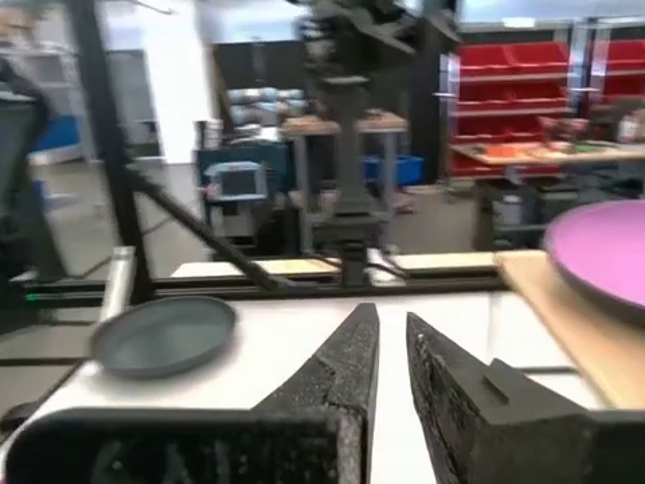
Operator: Identify whichever of point 616,281 and point 460,434 lies farther from the camera.
Robot: point 616,281
Operator: Give an estimate of the distance between point 460,434 and point 422,229. (Unit: cm)
Robot: 354.7
Operator: Checking: how far is point 98,66 from my camera right now (cm)?
Robot: 63.0
Operator: Is point 422,229 more in the foreground than point 147,147?
Robot: yes
Operator: What is the distance between the camera and point 112,397 (cm)?
Robot: 51.0
Operator: What's the camera's distance to point 221,245 (cm)?
Robot: 71.4
Operator: Point 147,147 to point 221,245, how far (cm)?
Robot: 473.1
Operator: How long would a straight line from point 98,66 to point 112,397 be (cm)?
Robot: 45.1
